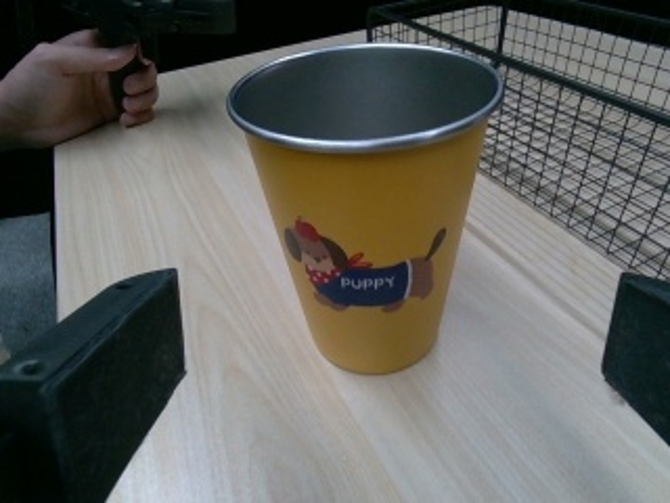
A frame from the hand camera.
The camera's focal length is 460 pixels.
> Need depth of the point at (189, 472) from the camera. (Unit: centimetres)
Looks like 16.6 centimetres.
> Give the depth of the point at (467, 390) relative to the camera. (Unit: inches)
The camera is 7.2 inches from the point at (467, 390).
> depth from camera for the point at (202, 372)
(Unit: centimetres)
Estimated at 20.0 centimetres.
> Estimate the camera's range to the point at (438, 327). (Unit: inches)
7.7 inches, roughly.
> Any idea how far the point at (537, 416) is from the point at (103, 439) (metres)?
approx 0.156 metres
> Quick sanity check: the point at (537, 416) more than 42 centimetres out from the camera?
no
